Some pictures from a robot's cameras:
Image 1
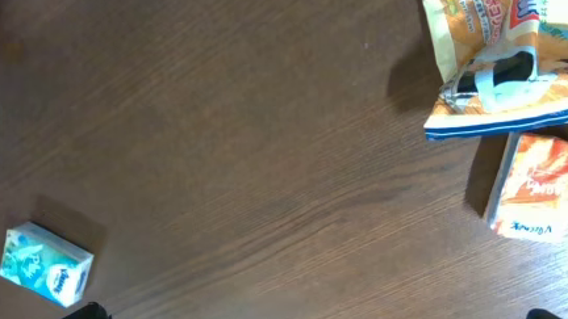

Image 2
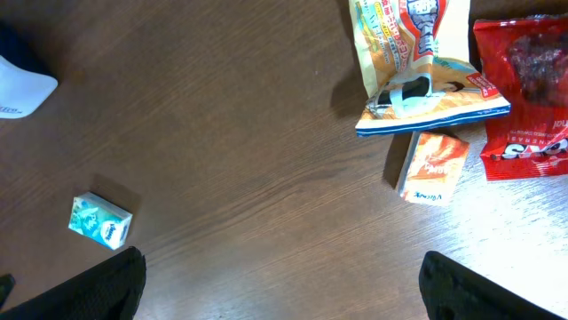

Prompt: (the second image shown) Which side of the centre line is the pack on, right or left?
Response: Left.

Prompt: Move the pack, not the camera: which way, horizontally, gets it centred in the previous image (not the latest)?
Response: Right.

